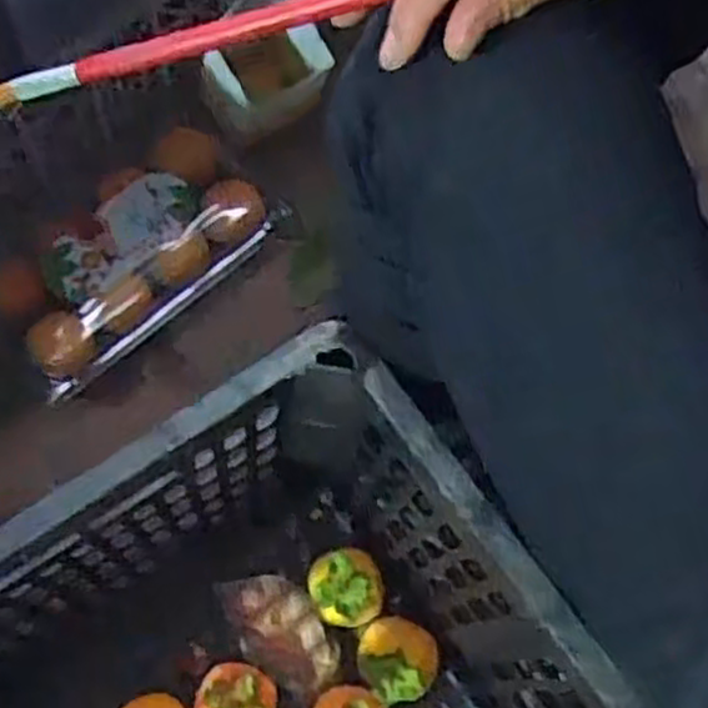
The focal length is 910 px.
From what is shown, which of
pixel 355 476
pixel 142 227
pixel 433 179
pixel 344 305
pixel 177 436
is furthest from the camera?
pixel 344 305

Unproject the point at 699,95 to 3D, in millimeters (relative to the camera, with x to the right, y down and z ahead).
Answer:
(288, -214, 828)

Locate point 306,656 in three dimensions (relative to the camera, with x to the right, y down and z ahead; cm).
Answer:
(-3.5, 22.6, 66.5)

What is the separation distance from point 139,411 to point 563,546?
43.0cm

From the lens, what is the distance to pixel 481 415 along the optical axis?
16.57 inches

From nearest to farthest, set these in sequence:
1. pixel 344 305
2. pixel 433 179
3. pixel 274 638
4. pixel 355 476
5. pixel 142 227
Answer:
pixel 433 179, pixel 355 476, pixel 274 638, pixel 142 227, pixel 344 305

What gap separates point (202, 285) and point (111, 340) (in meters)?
0.087

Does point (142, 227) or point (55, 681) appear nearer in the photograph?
point (55, 681)

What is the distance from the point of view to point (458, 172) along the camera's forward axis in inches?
15.24

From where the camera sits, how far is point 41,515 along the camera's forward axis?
0.423 m

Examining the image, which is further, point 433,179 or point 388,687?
point 388,687

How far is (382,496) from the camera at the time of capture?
0.568m

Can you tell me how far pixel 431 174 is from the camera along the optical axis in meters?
0.382

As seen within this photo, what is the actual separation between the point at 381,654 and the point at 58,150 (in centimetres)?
45.1

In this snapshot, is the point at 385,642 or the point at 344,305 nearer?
the point at 385,642

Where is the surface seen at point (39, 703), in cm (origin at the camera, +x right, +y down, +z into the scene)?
(-21.9, 24.3, 59.9)

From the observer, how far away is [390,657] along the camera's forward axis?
636mm

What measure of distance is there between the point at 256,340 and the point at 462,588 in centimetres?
32.3

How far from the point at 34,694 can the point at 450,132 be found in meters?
0.468

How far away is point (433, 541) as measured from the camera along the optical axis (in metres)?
0.532

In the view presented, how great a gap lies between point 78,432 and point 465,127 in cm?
46.9

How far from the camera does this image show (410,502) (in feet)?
1.727

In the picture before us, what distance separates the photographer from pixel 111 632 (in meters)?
0.649
